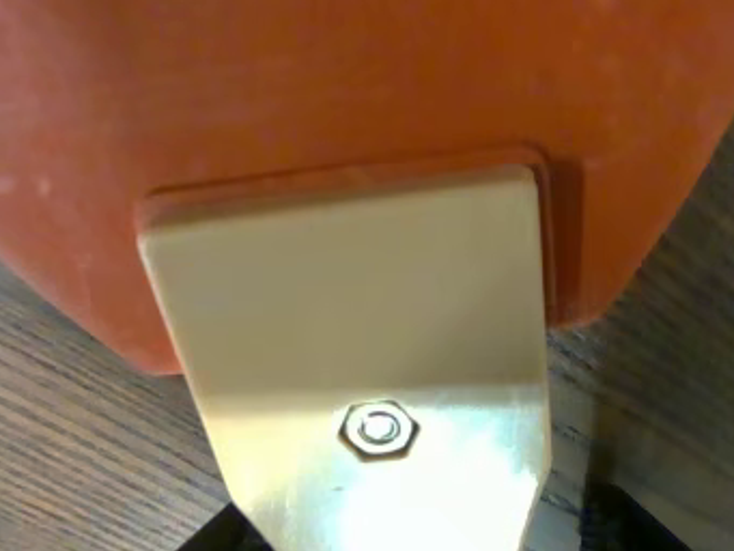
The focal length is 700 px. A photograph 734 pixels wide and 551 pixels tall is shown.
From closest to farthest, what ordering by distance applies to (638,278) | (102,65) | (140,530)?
(102,65)
(638,278)
(140,530)

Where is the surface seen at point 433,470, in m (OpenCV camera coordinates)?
(0.007, 0.019, 0.068)

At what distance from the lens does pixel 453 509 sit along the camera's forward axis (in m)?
0.071

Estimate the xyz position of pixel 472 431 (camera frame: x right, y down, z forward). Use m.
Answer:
(0.010, 0.015, 0.065)

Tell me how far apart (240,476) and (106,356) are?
2.7cm

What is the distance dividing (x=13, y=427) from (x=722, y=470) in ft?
0.303

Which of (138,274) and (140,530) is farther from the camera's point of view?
(140,530)

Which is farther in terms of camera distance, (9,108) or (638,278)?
(638,278)

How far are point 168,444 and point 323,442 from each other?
0.112ft

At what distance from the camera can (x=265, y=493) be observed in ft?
0.233

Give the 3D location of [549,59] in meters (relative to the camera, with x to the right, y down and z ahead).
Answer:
(0.014, -0.016, 0.051)

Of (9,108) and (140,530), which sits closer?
(9,108)

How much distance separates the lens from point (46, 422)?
0.303ft

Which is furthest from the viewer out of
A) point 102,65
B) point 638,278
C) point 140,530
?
point 140,530

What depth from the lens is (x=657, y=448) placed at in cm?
8.8

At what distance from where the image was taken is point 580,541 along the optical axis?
97mm

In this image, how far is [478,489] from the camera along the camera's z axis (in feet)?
0.227

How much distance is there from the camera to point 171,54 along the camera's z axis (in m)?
0.053

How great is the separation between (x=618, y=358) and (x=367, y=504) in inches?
1.37

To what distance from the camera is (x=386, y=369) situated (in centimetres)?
6.2

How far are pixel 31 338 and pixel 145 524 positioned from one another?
31mm

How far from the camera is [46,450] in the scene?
95 mm

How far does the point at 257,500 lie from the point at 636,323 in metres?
0.046
